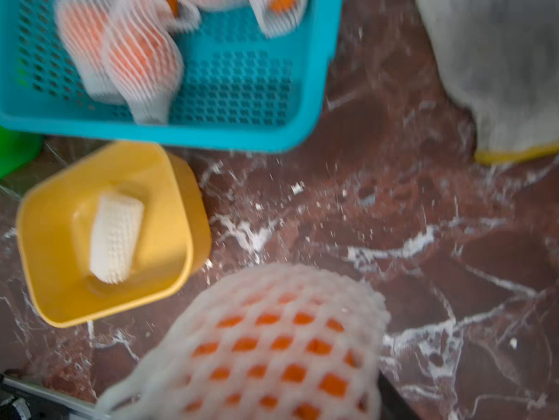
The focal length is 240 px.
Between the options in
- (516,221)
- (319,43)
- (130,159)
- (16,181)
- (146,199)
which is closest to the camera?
(319,43)

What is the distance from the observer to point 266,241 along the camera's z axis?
279 mm

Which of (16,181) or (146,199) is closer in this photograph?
(146,199)

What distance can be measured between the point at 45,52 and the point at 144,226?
0.220m

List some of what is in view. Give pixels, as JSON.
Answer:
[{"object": "empty foam net", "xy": [117, 238]}]

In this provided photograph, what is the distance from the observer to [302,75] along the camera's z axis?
0.865 ft

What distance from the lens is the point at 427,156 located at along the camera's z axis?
24.2 cm

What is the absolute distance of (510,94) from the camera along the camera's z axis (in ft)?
0.721

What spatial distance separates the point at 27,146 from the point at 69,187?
0.136 metres

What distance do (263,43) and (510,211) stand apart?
297mm

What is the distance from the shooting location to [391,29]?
0.810 feet

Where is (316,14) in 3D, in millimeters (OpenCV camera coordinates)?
(24, -121, 160)

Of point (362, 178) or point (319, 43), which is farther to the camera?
point (362, 178)

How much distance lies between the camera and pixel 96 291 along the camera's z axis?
0.329 meters

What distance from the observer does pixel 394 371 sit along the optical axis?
25.0 cm

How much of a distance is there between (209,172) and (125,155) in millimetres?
96

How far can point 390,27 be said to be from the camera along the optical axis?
24.7cm

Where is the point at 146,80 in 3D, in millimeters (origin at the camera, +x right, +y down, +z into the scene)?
(-139, -125, 239)
